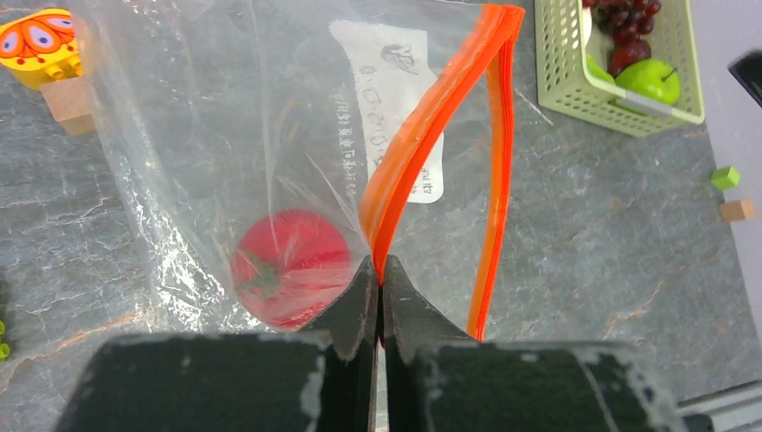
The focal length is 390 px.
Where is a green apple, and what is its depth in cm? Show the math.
Pixel: (649, 76)
Opposite edges: (626, 68), (680, 89)
Span in pixels = √((680 − 626)² + (89 − 68)²) = 58 px
True span ≈ 7.5 cm
Depth = focal length × true span ÷ span in pixels = 390 × 7.5 ÷ 58 = 50.4 cm
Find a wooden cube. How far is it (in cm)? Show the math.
Pixel: (65, 94)
Opposite edges: (62, 80), (73, 135)
Span in pixels = √((73 − 62)² + (135 − 80)²) = 56 px
True span ≈ 4.0 cm
Depth = focal length × true span ÷ span in pixels = 390 × 4.0 ÷ 56 = 27.9 cm
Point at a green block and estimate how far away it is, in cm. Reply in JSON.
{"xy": [726, 177], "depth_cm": 60.0}
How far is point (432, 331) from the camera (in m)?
0.079
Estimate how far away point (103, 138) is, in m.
0.314
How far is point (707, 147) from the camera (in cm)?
63.4
